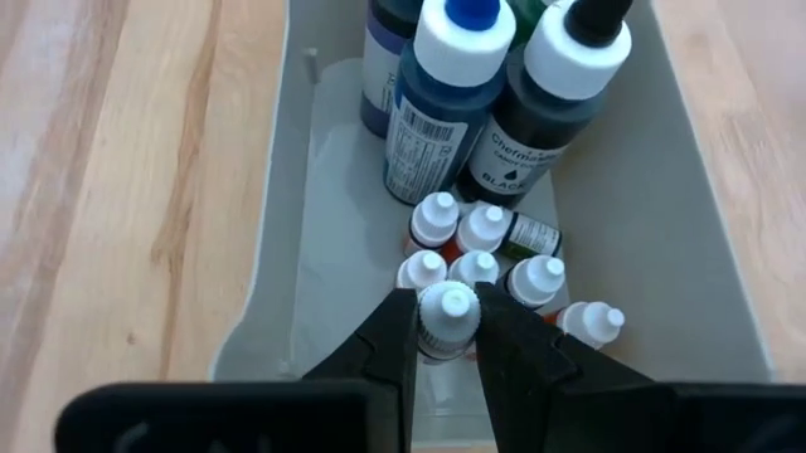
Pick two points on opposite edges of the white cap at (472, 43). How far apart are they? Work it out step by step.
True size ≈ 2.7 cm
Endpoints: (413, 43), (509, 43)
Size in pixels = 509 - 413 = 96 px
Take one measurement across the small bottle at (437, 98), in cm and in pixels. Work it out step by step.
True size ≈ 3.1 cm
Endpoints: (396, 90), (489, 109)
Size in pixels = √((489 - 396)² + (109 - 90)²) = 95 px
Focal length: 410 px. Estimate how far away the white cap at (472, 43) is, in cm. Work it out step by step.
Distance from the camera = focal length × true size / size in pixels = 410 × 2.7 / 96 = 11.5 cm
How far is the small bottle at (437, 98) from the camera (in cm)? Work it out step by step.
Distance from the camera = focal length × true size / size in pixels = 410 × 3.1 / 95 = 13.4 cm
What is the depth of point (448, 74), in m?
0.119
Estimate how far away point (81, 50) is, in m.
0.204
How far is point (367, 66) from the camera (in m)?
0.171
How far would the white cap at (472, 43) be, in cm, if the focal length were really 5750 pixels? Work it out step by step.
Distance from the camera = focal length × true size / size in pixels = 5750 × 2.7 / 96 = 161.7 cm
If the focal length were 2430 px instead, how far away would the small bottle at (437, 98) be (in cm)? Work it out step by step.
Distance from the camera = focal length × true size / size in pixels = 2430 × 3.1 / 95 = 79.3 cm
